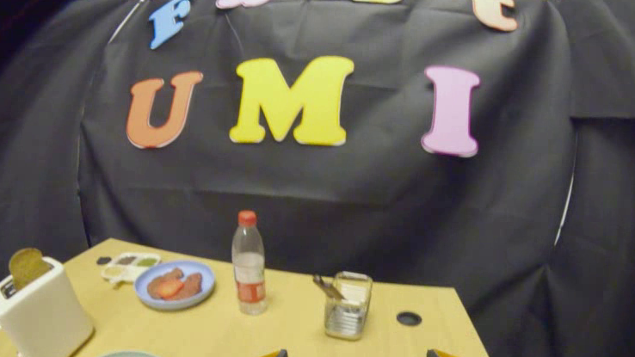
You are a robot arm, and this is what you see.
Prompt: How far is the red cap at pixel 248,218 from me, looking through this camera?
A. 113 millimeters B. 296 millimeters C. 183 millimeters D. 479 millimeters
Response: D

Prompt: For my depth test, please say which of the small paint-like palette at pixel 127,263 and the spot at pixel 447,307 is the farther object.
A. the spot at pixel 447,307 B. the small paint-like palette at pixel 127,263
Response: B

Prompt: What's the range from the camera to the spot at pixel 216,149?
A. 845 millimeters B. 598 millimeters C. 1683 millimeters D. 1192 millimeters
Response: A

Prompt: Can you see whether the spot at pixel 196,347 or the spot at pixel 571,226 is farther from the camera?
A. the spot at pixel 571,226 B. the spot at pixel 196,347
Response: A

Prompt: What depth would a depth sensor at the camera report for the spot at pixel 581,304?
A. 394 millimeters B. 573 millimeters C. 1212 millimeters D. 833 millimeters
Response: A

